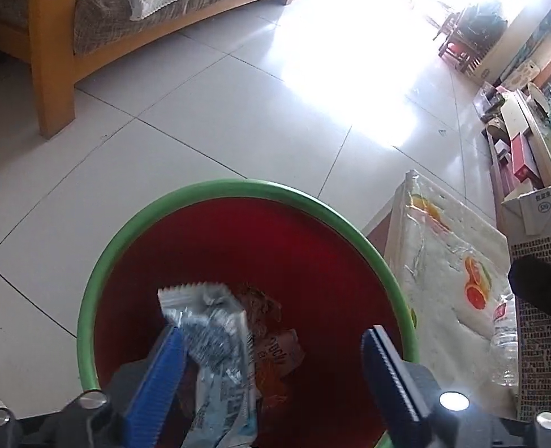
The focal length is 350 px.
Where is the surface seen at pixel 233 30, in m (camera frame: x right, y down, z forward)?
(-0.199, -0.942, 1.499)

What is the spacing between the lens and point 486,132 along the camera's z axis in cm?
188.0

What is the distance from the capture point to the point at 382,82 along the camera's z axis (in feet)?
5.67

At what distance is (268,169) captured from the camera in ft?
3.31

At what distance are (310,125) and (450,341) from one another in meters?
1.03

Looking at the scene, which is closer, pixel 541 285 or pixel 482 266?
pixel 541 285

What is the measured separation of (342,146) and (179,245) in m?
1.03

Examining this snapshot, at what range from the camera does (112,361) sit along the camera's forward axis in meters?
0.22

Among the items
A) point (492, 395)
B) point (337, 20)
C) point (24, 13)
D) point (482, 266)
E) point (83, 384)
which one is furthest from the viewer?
point (337, 20)

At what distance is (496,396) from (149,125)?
3.346 feet

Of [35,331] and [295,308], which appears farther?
[35,331]

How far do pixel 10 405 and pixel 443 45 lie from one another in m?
3.73

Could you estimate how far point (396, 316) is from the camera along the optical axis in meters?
0.25

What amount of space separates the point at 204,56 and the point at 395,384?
142.5 centimetres

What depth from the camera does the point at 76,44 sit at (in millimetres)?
681

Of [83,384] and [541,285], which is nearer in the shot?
[541,285]

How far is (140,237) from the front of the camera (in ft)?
0.78

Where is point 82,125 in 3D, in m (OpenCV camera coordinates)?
(-0.552, -0.292, 0.866)

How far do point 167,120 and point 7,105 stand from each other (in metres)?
0.55

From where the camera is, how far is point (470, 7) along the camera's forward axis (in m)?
2.35

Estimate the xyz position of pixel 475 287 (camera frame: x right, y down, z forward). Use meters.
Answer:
(0.246, 0.075, 0.373)

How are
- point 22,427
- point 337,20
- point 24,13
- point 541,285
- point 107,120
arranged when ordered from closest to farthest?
point 22,427, point 541,285, point 24,13, point 107,120, point 337,20

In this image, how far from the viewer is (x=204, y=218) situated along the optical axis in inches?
10.87
